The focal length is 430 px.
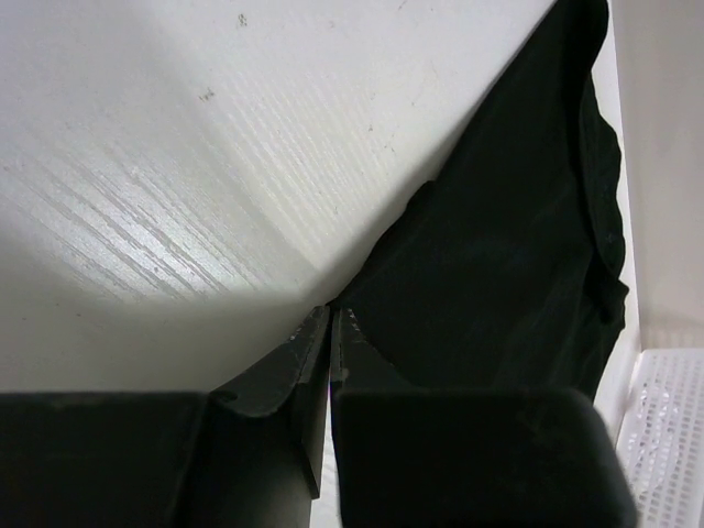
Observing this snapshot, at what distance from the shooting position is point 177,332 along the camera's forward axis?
0.117m

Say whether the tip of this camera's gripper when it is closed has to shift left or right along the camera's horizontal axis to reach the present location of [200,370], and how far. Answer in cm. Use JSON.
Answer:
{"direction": "left", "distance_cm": 3.7}

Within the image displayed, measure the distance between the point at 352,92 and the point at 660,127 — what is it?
445 millimetres

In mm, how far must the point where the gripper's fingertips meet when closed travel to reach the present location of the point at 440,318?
82

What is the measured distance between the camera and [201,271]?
120 millimetres

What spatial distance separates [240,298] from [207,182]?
1.41 inches

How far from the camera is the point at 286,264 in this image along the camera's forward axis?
14.2cm

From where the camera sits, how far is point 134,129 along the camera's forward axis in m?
0.103

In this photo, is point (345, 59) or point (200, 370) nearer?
point (200, 370)

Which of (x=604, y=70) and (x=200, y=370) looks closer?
(x=200, y=370)

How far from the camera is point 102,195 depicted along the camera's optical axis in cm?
9.9

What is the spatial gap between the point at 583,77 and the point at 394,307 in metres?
0.257

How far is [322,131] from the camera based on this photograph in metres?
0.146

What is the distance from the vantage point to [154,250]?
0.360 feet

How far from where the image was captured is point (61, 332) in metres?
0.096

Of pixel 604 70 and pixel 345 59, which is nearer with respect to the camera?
pixel 345 59

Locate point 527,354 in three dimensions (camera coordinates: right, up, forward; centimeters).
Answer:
(12.7, -5.9, 29.5)

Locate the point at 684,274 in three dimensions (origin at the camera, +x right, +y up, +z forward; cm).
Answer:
(46.6, -0.6, 58.0)

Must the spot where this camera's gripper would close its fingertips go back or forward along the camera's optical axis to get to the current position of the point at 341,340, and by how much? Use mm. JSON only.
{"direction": "back", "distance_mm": 42}

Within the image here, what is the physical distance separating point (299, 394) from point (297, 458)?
1.3 cm

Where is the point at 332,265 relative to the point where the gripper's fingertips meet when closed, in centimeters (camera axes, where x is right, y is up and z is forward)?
(0.1, 1.8, 0.8)

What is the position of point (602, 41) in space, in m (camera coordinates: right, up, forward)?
(0.198, 0.175, 0.324)

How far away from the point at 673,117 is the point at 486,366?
37.2cm

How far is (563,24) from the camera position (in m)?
0.286

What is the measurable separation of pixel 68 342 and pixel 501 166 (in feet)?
0.749

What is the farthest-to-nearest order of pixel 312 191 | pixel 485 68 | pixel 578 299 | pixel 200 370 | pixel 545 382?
pixel 578 299 > pixel 545 382 > pixel 485 68 > pixel 312 191 > pixel 200 370

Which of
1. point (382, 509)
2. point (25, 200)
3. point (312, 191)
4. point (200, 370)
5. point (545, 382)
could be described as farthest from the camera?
point (545, 382)
